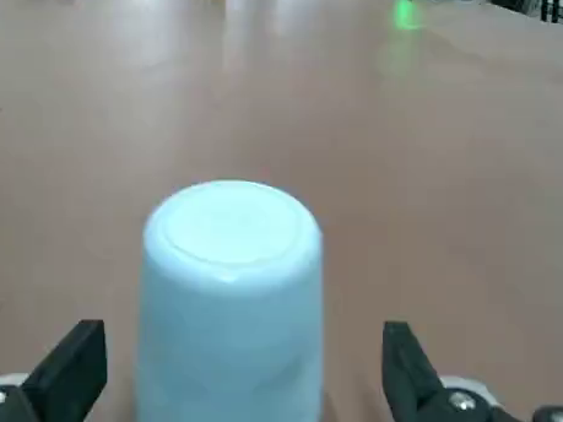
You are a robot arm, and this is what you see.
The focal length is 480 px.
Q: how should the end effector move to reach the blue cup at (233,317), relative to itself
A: 0.1 inches to the left, 0.4 inches up, 0.7 inches back
